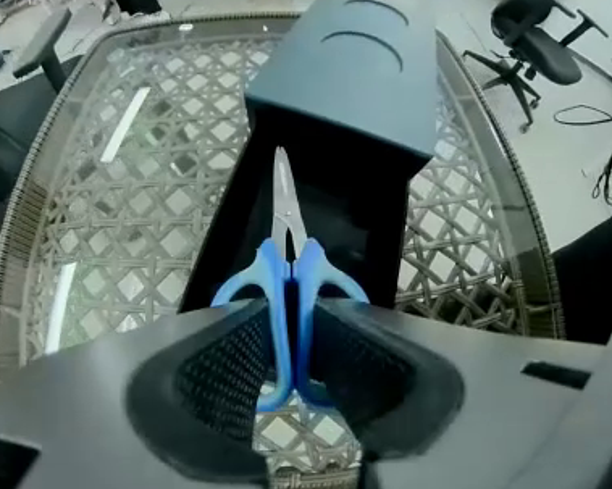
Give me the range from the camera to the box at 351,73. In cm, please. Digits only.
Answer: 16.3
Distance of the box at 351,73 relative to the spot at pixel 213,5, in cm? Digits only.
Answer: 197.1
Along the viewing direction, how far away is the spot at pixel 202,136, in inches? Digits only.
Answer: 8.9
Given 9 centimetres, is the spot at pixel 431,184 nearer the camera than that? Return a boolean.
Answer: False
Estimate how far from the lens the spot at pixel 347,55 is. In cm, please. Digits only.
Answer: 16.8
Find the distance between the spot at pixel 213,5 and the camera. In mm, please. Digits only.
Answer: 1137
